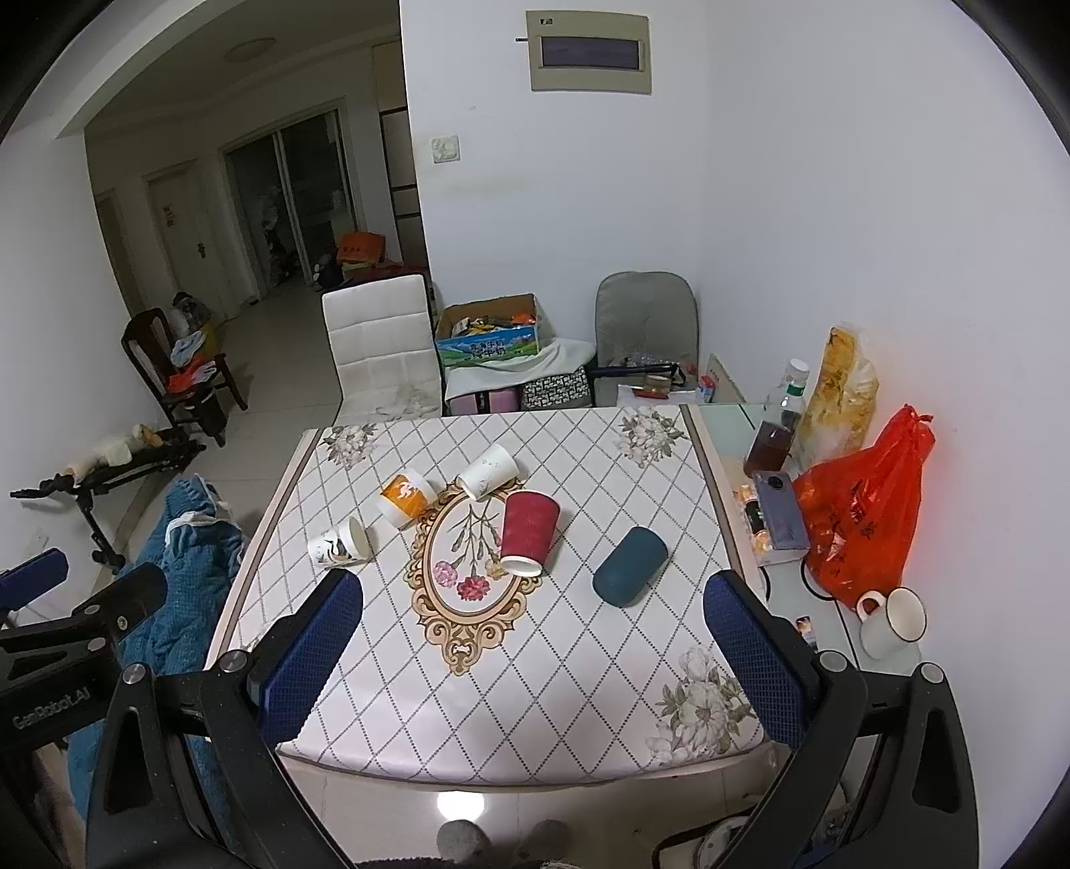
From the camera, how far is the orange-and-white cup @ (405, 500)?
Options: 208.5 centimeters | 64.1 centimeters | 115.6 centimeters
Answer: 64.1 centimeters
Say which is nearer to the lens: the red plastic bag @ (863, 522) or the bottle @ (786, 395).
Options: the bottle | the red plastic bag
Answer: the red plastic bag
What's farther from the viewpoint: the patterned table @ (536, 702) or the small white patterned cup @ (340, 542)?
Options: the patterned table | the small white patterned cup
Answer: the small white patterned cup
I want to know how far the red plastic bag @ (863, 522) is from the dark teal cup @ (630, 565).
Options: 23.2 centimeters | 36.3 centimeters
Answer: 36.3 centimeters
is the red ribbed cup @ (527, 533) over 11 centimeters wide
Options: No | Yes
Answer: No
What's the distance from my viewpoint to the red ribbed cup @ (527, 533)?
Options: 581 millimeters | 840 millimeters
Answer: 581 millimeters
